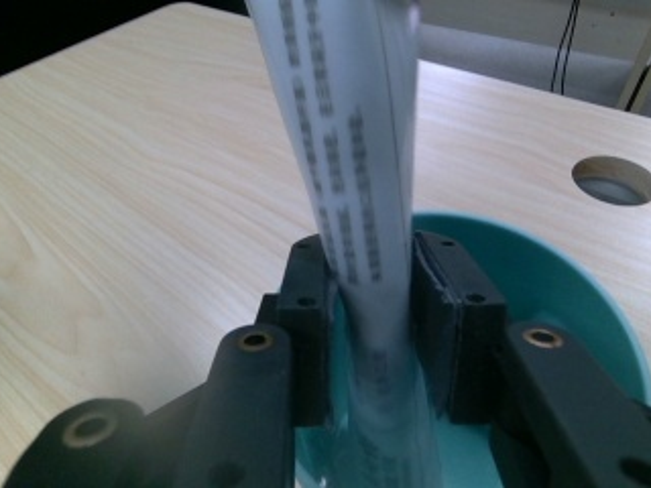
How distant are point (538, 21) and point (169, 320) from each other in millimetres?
1426

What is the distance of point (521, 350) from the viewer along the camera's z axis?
0.065 meters

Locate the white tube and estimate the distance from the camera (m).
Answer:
(357,153), 0.073 m

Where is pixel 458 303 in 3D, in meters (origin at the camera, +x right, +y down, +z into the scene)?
(0.023, 0.010, 0.074)

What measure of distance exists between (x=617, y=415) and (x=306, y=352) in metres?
0.045

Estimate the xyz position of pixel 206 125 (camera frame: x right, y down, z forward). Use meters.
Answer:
(-0.098, -0.098, 0.366)

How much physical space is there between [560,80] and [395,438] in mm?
1541

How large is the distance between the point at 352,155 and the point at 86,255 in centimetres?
25.3

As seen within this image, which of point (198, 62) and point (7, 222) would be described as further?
point (198, 62)

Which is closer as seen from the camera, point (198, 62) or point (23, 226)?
point (23, 226)

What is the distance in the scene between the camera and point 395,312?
87 millimetres

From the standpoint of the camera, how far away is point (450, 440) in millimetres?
176

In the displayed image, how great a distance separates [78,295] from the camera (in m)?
0.252

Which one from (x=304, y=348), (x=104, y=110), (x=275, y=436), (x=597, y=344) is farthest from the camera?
(x=104, y=110)

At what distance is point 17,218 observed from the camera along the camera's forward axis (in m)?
0.306

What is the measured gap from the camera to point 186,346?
0.222 meters

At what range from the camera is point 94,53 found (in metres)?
0.491

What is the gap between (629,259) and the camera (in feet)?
0.766
